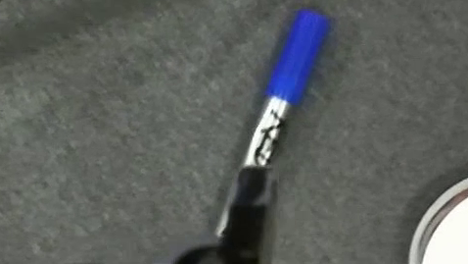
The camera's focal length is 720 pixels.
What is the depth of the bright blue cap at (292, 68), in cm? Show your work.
Physical size ~ 4.6 cm
Opposite edges: (280, 101), (315, 11)
Size in pixels = sqrt((315 - 280)**2 + (101 - 11)**2) = 97 px
Distance from the camera = focal length * physical size / size in pixels = 720 * 4.6 / 97 = 34.1 cm
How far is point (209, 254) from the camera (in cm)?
11.6
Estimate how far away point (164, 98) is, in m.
0.348
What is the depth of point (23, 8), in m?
0.320
